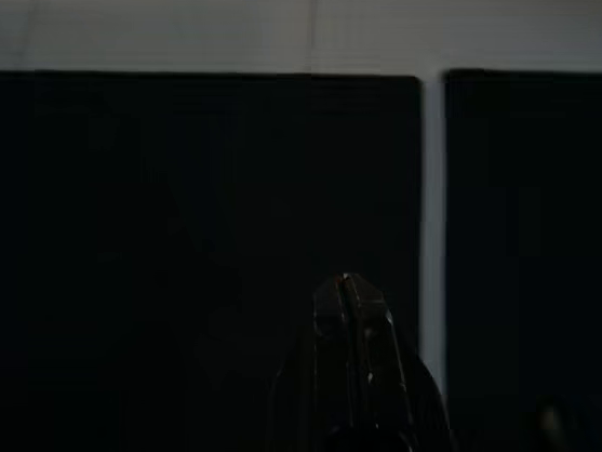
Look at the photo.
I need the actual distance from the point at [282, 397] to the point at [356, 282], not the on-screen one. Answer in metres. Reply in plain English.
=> The distance separating the point at [282, 397] and the point at [356, 282] is roughly 0.032 metres.
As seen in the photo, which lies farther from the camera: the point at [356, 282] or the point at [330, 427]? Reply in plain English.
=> From the camera's viewpoint, the farther of the point at [356, 282] and the point at [330, 427] is the point at [356, 282].
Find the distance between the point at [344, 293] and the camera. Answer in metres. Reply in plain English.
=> Seen from the camera, the point at [344, 293] lies at a depth of 0.092 metres.
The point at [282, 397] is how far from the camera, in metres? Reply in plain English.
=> Along the camera's viewing axis, the point at [282, 397] is 0.073 metres out.
